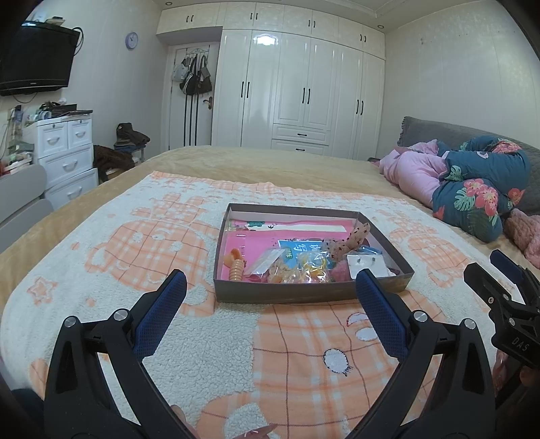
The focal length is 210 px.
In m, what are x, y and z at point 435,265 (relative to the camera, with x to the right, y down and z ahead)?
(0.346, 0.105, 0.324)

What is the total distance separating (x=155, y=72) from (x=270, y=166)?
2.70 meters

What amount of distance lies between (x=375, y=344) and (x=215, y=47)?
3.52 m

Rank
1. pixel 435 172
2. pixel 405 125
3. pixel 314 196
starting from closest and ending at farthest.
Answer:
1. pixel 314 196
2. pixel 435 172
3. pixel 405 125

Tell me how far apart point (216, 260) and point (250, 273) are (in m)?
0.05

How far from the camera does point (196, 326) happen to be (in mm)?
193

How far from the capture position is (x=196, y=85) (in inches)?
98.98

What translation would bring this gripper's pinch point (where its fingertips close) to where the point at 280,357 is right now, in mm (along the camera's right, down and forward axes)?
(11, 105, 40)

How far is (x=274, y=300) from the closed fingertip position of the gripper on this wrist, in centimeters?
13.0

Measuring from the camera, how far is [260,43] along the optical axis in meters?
2.00

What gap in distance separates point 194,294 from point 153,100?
320.2 centimetres

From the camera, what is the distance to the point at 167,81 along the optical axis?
2.50 m

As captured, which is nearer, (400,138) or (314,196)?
(314,196)

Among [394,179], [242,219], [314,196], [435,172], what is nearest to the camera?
[242,219]

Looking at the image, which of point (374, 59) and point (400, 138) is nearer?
point (400, 138)

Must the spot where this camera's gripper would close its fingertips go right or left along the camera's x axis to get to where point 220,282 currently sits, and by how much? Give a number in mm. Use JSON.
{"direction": "left", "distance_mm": 56}

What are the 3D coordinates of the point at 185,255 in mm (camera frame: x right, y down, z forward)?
(-132, 63, 304)

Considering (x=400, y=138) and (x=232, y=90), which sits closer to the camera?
(x=400, y=138)

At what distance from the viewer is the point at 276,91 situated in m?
2.31

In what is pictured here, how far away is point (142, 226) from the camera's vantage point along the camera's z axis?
0.36m

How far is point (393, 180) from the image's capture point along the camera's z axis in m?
1.01

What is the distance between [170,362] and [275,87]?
277.8 centimetres

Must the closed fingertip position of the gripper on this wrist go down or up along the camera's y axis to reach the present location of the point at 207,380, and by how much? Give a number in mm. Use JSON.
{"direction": "down", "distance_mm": 112}

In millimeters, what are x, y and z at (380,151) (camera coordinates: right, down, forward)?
(1596, -917, 2589)

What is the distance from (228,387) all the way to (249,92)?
275.7 cm

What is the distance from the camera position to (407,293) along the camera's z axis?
26.3 cm

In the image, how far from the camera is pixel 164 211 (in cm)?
43.0
